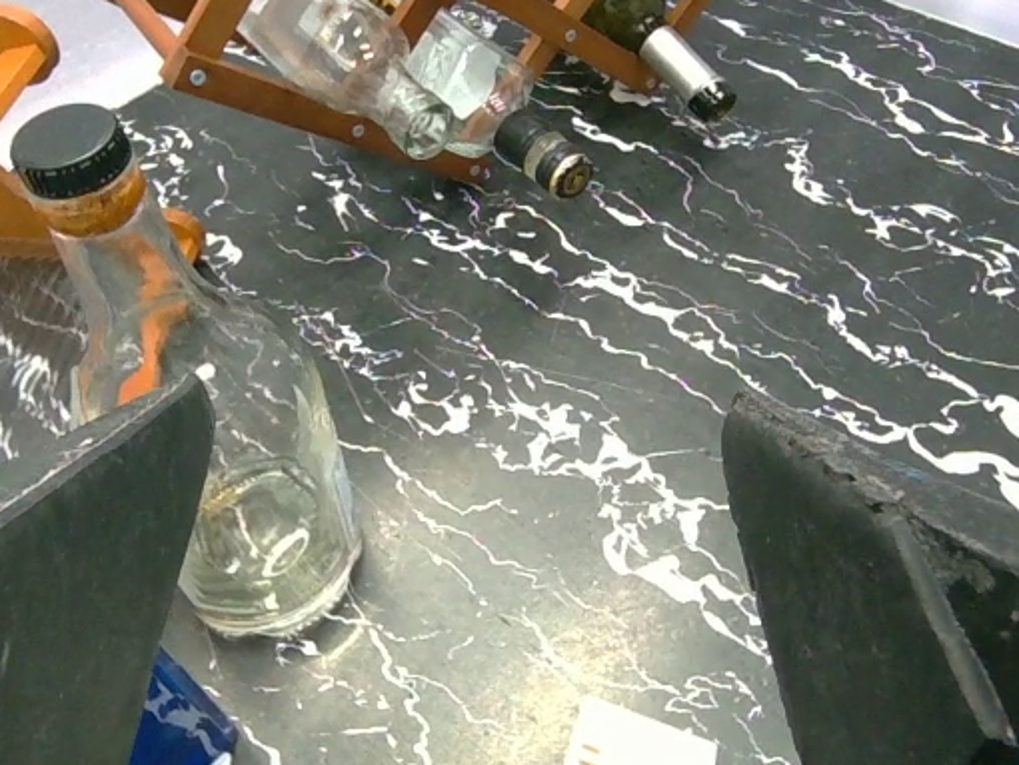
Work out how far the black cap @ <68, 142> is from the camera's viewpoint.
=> 21.9 centimeters.
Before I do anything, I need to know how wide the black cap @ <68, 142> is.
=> 2.7 centimeters.
